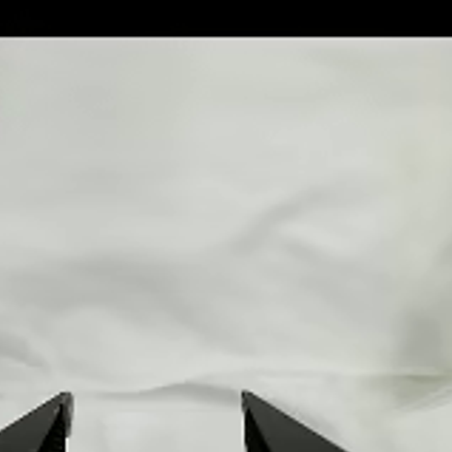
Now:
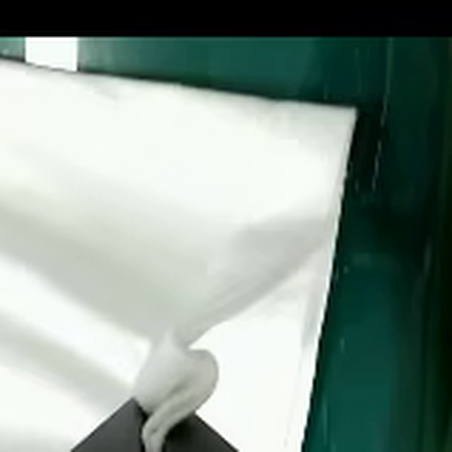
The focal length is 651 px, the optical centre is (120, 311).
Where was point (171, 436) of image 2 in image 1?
on the gripper
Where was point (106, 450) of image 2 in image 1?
on the gripper
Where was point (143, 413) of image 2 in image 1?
on the gripper
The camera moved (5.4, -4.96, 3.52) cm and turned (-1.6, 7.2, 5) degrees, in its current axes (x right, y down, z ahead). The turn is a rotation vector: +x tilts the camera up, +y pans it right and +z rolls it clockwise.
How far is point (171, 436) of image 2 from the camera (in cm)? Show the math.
Match in image 1: it moves with the camera, so can't triangulate
Depth: about 13.6 cm
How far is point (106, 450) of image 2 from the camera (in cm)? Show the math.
Match in image 1: it moves with the camera, so can't triangulate
Depth: about 13.0 cm
